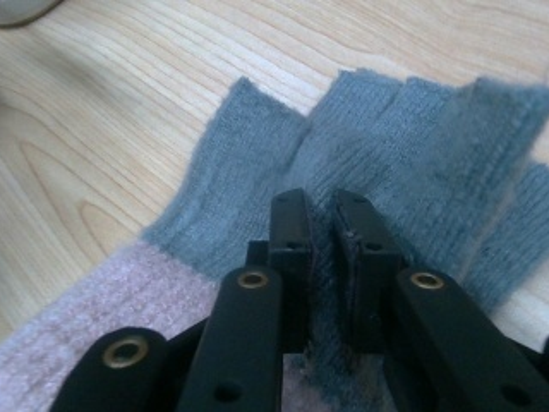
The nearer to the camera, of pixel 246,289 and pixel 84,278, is pixel 246,289.
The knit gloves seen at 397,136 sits 0.117 m from the camera.
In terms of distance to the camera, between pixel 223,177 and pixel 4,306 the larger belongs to pixel 4,306.
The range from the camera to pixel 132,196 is 0.150 m.
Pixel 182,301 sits 0.097 m from the camera.
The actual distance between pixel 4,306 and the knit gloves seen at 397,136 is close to 0.153 m.
